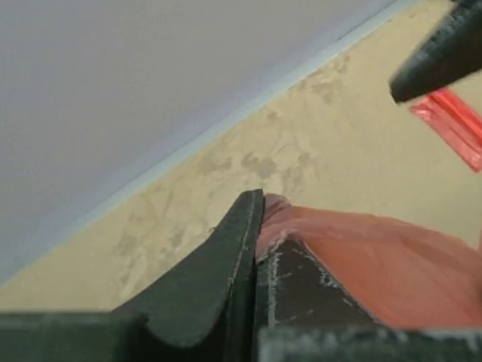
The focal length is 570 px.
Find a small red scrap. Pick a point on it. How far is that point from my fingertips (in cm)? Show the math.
Where the fingertips would meet: at (263, 206), depth ≈ 14.8 cm
Small red scrap: at (446, 114), depth ≈ 62.1 cm
Ahead = object depth − fingertip depth = 62.1 − 14.8 = 47.3 cm
Right of the fingertips ≈ 17.4 cm
Down from the fingertips ≈ -2.2 cm
Straight-line distance = √(ahead² + right² + down²) = √(47.3² + 17.4² + (-2.2)²) = 50.4 cm
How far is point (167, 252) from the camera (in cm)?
62.9
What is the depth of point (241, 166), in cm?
66.9
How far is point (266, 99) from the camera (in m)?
0.722
